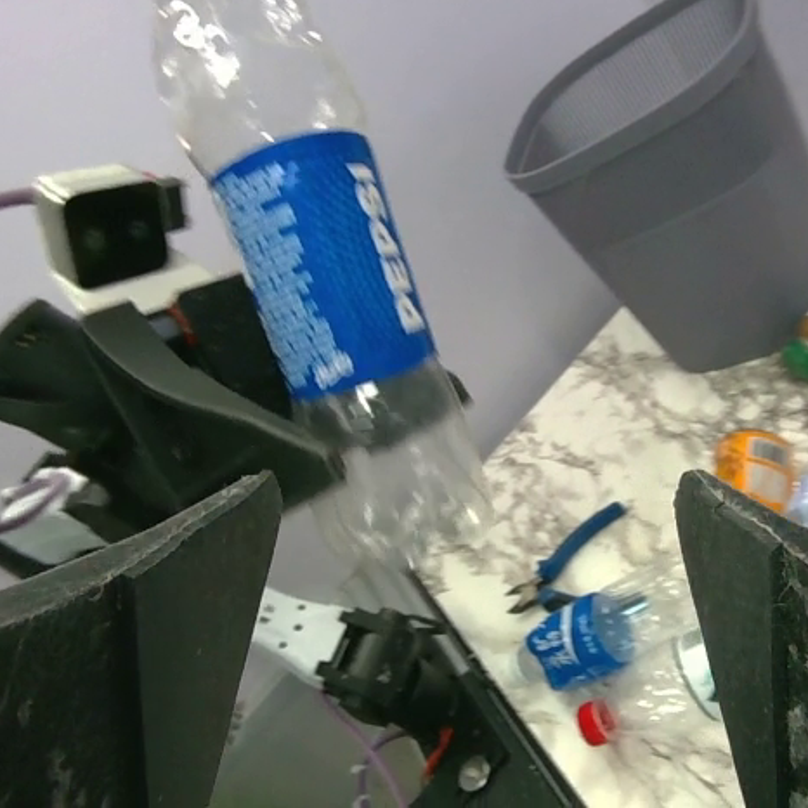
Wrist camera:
Input: To help someone find the red cap at x=597, y=725, should I tell them to look right of the blue-capped bottle at x=262, y=101 in the image?
Output: yes
Input: If the robot must leave behind whichever item appears nearer the bottom of the photo, which of the blue-capped bottle at x=262, y=101 or the red cap at x=597, y=725 does it take?
Output: the blue-capped bottle
Input: Suppose the blue-capped bottle at x=262, y=101 gets nudged to the right in the picture; would it end up more centred?
Output: yes
